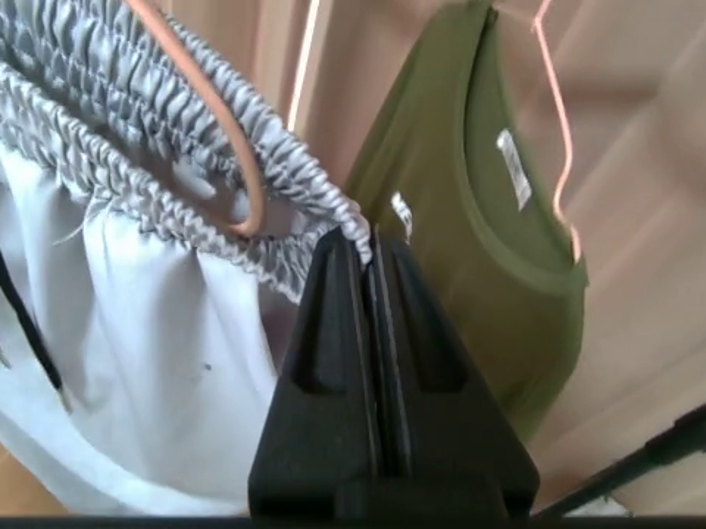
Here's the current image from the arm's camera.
Depth check: which is nearer the camera, the surface at <536, 237> or the surface at <380, 69>? Answer: the surface at <536, 237>
Which one is deeper in the image, the surface at <358, 55> or the surface at <422, 63>? Answer: the surface at <358, 55>
What's the distance from my viewpoint to the surface at <693, 131>? (Unit: mm) Answer: 495 millimeters
which is nearer, the surface at <319, 96> or the surface at <537, 253> Answer: the surface at <537, 253>
